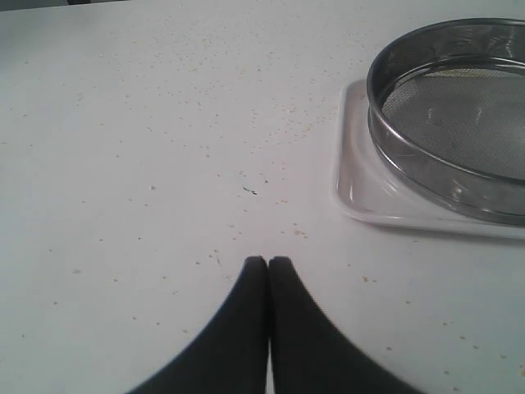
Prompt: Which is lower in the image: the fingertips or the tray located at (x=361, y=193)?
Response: The fingertips

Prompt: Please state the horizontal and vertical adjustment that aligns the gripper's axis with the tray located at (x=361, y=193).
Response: Right 7.6 centimetres, down 5.0 centimetres

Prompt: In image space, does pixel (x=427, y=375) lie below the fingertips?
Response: Yes

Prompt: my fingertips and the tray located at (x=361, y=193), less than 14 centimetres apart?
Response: No

